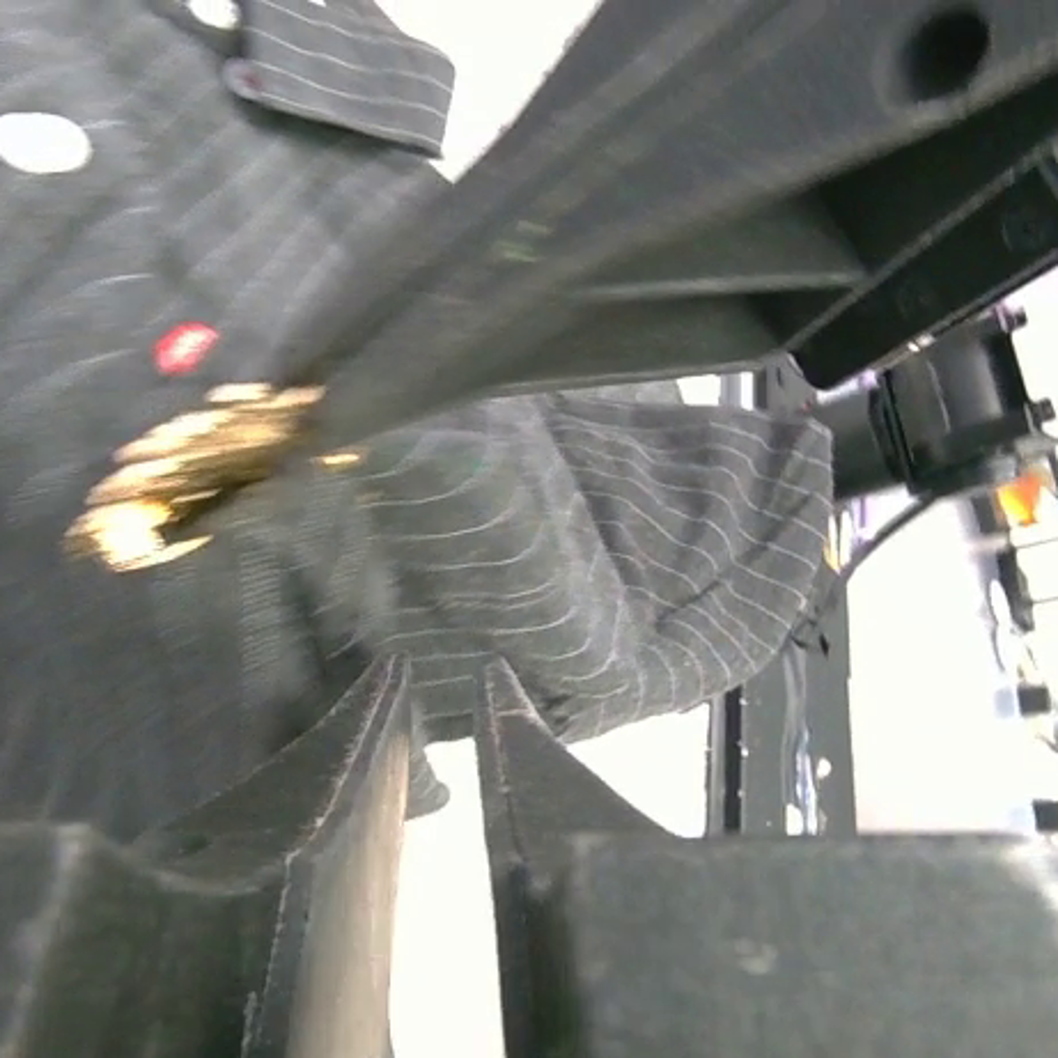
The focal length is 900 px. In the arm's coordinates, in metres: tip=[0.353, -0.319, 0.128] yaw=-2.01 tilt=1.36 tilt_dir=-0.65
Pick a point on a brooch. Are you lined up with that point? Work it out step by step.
Brooch: at (187, 471)
Where the gripper would land, going straight down: (173, 752)
Offset right in the image: about -0.052 m
Offset up in the image: about 0.016 m
Image right, in the arm's axes = (cos(yaw), sin(yaw)) = (cos(-2.01), sin(-2.01)) = (-0.425, -0.905)
Image up, in the arm's axes = (-sin(yaw), cos(yaw)) = (0.905, -0.425)
Move = offset right * image right + offset up * image up = -0.052 * (-0.425, -0.905) + 0.016 * (0.905, -0.425) = (0.037, 0.040) m
New position = tip + move = (0.353, -0.319) + (0.037, 0.040) = (0.390, -0.279) m
Length of the move = sqrt(0.037^2 + 0.040^2) = 0.054 m
Lined up (within 0.02 m)? 0.054 >= 0.02, so no
